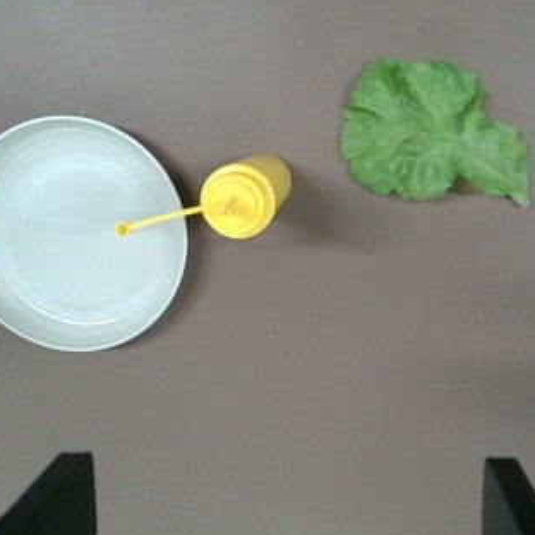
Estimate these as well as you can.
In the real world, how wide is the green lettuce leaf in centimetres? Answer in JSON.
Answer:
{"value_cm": 14.2}
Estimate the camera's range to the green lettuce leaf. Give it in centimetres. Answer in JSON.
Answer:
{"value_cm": 53.4}
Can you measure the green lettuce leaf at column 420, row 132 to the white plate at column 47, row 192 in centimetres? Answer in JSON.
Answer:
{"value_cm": 31.8}
